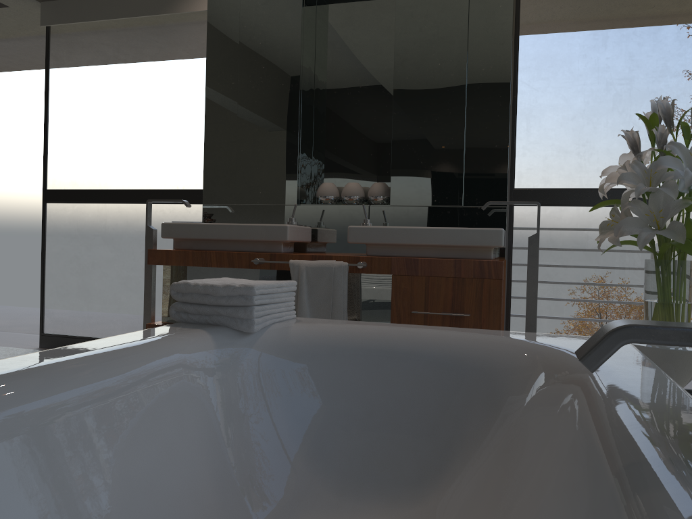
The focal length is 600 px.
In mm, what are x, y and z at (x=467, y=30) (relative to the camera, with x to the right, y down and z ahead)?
(645, -1181, 3167)

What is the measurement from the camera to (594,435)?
3.14 ft

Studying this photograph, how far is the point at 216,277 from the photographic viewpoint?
3155 millimetres

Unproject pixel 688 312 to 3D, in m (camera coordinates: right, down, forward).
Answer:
(1.05, 0.18, 1.84)

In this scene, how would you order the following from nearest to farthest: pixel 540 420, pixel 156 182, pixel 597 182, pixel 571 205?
pixel 540 420
pixel 571 205
pixel 597 182
pixel 156 182

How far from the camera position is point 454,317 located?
2752mm

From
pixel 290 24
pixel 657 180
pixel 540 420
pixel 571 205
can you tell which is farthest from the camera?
pixel 290 24

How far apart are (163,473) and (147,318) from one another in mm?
2228

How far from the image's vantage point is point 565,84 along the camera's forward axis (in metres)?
5.40

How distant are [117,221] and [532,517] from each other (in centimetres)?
604

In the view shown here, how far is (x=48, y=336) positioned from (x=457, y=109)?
10.0 feet

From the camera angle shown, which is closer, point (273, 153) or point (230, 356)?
point (230, 356)

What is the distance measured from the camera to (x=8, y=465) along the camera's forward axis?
995mm

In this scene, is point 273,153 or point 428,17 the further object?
point 273,153

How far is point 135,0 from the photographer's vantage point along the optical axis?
12.4 ft

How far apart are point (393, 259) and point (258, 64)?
4.98ft

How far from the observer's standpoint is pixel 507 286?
3.15 meters

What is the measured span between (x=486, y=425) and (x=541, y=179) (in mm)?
4067

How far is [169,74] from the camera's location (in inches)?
250

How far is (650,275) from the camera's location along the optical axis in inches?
74.0

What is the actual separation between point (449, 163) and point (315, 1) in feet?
4.46

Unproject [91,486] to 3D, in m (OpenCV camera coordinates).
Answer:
(-0.48, 0.44, 1.14)

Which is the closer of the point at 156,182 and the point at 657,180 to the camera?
the point at 657,180
